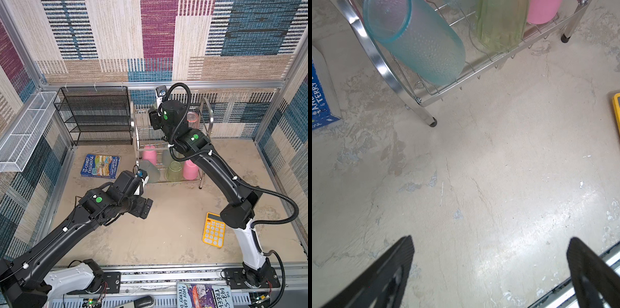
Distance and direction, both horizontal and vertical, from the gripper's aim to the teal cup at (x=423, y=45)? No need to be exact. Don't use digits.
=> left by seventy-one millimetres; up by ninety-nine millimetres
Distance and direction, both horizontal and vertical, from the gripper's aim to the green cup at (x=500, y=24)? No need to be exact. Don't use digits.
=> right by twenty millimetres; up by one hundred twenty-six millimetres
